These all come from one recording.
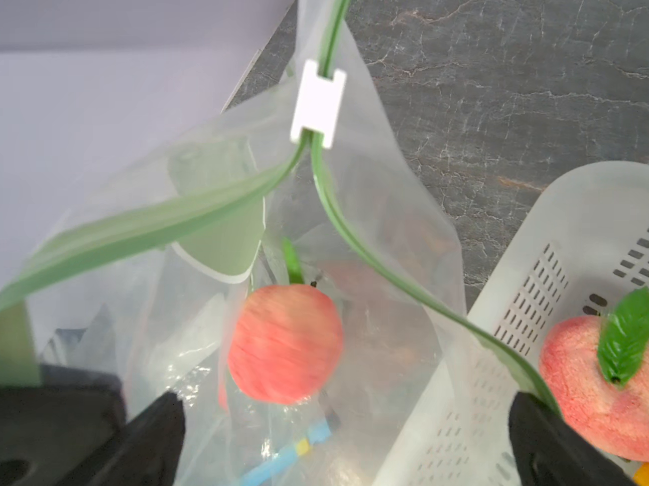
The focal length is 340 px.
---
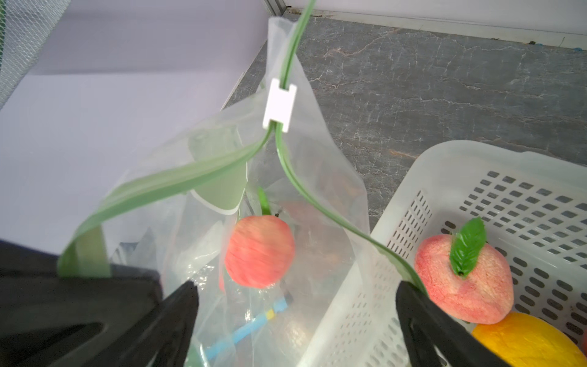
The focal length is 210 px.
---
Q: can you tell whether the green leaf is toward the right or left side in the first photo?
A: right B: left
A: A: right
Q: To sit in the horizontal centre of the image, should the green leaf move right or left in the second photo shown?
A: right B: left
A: B: left
